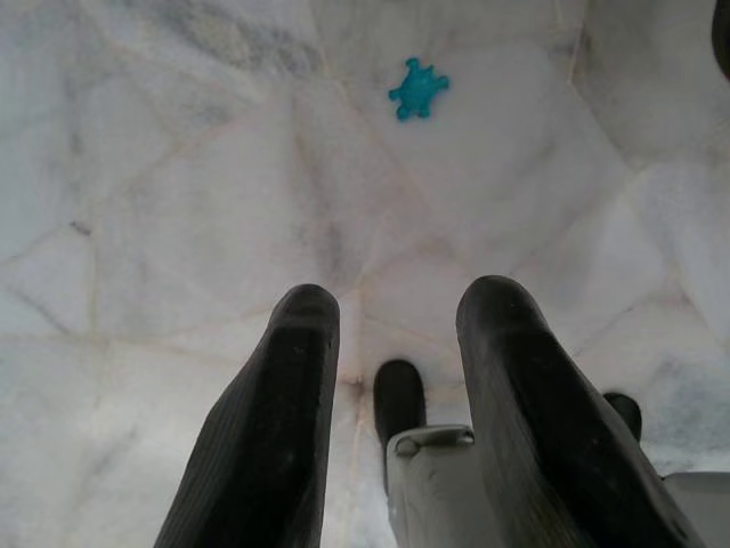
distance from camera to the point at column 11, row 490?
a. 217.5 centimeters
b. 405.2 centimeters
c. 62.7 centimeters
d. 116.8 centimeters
c
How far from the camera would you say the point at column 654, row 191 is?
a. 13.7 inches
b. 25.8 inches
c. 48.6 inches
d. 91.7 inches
b
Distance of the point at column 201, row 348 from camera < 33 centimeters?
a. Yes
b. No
b
